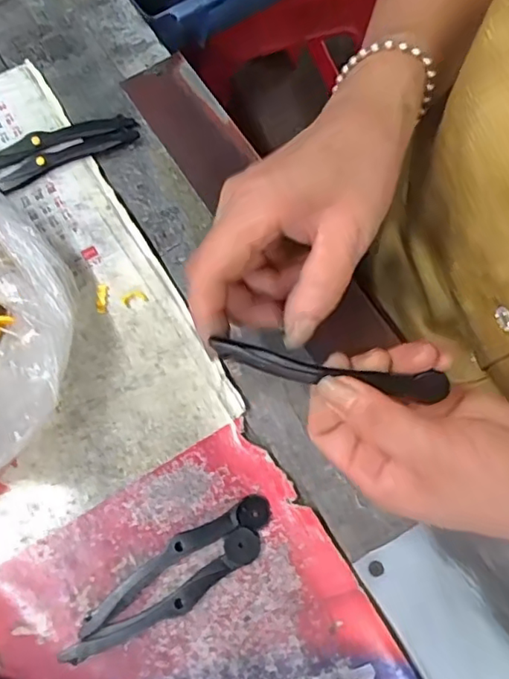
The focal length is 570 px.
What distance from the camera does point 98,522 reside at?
12.03 inches

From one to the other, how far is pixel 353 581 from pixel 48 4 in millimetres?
416

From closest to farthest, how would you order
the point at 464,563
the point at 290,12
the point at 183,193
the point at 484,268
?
the point at 484,268 < the point at 464,563 < the point at 183,193 < the point at 290,12

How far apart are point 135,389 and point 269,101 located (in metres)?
0.982

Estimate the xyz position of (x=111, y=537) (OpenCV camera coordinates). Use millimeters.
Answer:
(-78, 104, 305)

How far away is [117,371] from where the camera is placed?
0.325 meters

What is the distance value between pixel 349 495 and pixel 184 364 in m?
0.116

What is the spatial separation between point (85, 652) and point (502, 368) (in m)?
0.251

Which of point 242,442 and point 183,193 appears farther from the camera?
point 183,193

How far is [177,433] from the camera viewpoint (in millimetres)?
321

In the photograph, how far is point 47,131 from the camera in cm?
35.1

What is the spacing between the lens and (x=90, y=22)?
1.231ft

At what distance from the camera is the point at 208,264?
0.254 metres

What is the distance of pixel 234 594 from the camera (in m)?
0.305

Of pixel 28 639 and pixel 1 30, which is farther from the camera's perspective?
pixel 1 30

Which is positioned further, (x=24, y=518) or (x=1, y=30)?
(x=1, y=30)

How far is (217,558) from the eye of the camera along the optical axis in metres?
0.305

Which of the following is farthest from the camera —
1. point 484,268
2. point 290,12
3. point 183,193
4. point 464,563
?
point 290,12

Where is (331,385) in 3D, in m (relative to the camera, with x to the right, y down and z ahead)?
(0.033, 0.020, 0.267)

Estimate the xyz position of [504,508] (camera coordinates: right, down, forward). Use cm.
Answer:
(9.8, 6.6, 24.2)

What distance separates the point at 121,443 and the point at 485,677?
0.705ft

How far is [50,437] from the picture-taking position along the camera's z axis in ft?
1.020

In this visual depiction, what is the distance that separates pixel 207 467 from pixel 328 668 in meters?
0.114
